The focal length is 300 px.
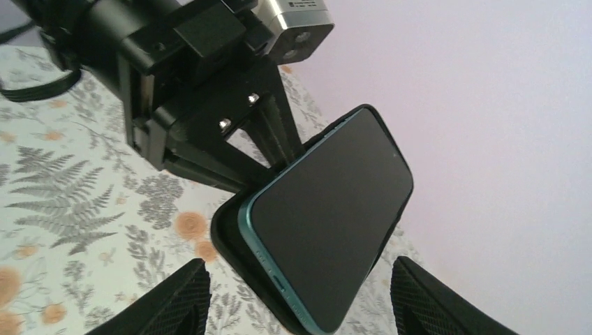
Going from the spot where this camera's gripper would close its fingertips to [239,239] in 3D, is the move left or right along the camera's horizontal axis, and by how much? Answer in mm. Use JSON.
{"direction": "left", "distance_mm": 29}

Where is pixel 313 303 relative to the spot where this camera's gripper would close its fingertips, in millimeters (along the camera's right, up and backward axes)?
(5, -22, -30)

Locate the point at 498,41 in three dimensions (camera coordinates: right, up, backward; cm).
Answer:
(29.0, 18.6, -42.8)

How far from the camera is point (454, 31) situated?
467mm

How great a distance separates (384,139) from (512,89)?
13.36 inches

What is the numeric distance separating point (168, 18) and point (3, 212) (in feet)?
1.162

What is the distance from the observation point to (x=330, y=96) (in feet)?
2.254

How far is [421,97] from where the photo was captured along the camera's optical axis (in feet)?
1.739

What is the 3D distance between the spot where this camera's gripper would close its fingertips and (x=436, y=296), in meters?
0.041

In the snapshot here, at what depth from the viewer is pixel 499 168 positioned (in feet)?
1.511

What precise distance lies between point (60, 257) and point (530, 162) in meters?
0.612

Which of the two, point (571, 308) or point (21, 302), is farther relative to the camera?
point (571, 308)

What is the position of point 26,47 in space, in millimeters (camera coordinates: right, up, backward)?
(-403, 183, -443)

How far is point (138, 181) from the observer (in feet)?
1.338

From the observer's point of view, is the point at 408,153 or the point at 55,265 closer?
the point at 55,265

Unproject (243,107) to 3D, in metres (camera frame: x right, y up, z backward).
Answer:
(-0.025, 0.030, -0.142)

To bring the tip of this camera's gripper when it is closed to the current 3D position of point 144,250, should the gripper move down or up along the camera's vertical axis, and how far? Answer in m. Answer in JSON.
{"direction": "down", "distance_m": 0.064}

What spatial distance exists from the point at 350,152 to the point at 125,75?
4.74 inches

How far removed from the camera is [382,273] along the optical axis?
1.705ft

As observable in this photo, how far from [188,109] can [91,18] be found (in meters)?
0.057

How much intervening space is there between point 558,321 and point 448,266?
0.162 m

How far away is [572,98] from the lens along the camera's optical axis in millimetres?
382

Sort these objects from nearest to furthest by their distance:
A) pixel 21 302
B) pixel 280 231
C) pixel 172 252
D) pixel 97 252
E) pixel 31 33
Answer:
pixel 280 231, pixel 21 302, pixel 97 252, pixel 172 252, pixel 31 33

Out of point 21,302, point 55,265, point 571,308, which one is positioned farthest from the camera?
point 571,308

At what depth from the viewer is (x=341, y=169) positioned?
0.547 ft

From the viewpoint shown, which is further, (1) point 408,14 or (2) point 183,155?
(1) point 408,14

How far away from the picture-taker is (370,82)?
1.976 feet
